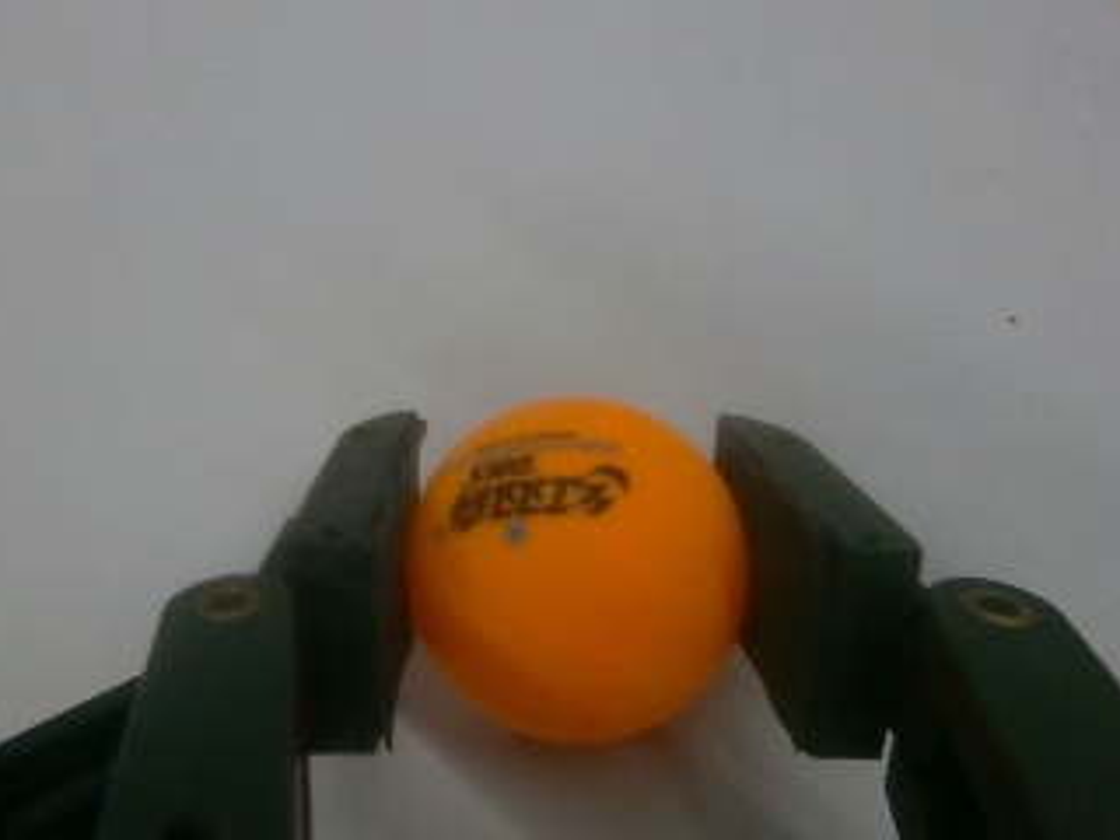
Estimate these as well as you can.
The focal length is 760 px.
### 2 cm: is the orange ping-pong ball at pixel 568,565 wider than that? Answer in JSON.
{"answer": true}

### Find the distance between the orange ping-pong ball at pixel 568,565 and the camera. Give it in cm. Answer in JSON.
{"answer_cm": 6.8}

